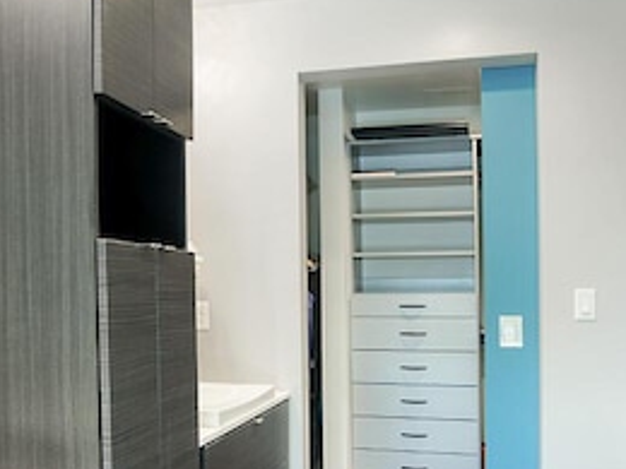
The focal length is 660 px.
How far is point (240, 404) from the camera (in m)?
2.44
